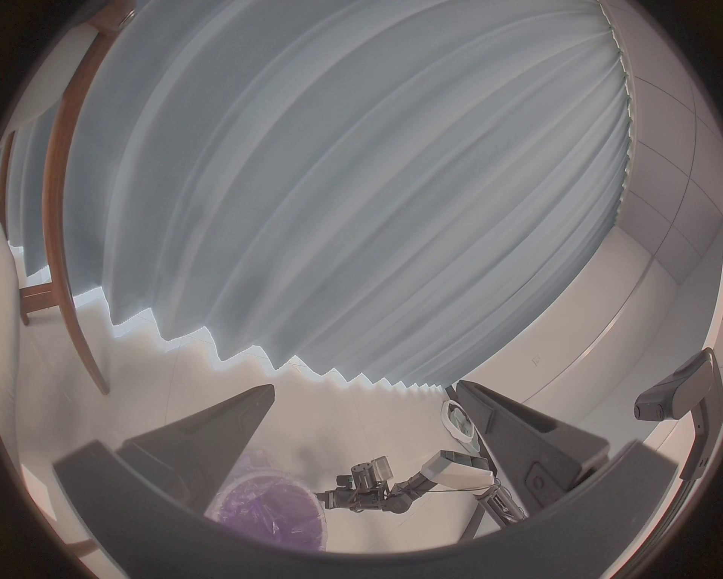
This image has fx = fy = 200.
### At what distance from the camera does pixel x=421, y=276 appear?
The camera is 0.650 m from pixel x=421, y=276.

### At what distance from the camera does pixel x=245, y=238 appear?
The camera is 0.415 m from pixel x=245, y=238.

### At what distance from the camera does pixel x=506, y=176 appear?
The camera is 0.457 m from pixel x=506, y=176.

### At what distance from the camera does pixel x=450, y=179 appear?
The camera is 0.441 m from pixel x=450, y=179.

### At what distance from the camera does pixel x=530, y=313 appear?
The camera is 1.324 m from pixel x=530, y=313.

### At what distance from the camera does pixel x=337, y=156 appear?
The camera is 0.368 m from pixel x=337, y=156.

